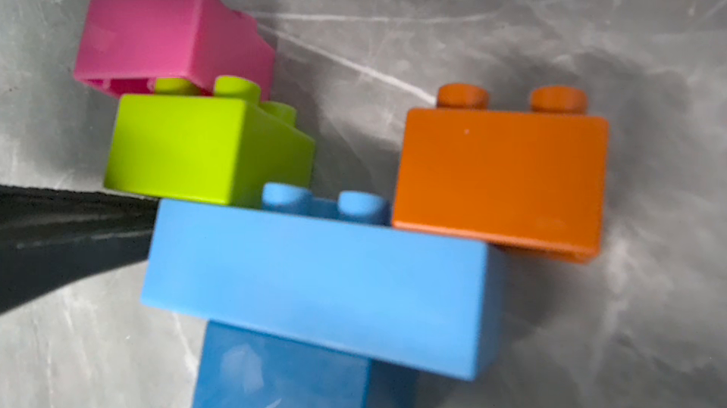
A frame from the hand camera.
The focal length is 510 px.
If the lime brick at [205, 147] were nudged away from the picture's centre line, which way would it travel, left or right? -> left
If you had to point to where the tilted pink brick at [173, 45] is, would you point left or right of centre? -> left
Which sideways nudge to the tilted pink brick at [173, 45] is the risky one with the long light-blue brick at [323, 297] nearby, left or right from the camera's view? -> right
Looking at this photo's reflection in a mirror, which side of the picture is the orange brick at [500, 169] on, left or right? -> left
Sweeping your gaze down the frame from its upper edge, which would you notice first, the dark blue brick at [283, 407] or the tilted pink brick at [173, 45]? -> the tilted pink brick
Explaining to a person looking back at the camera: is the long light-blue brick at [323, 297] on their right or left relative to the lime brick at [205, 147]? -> left
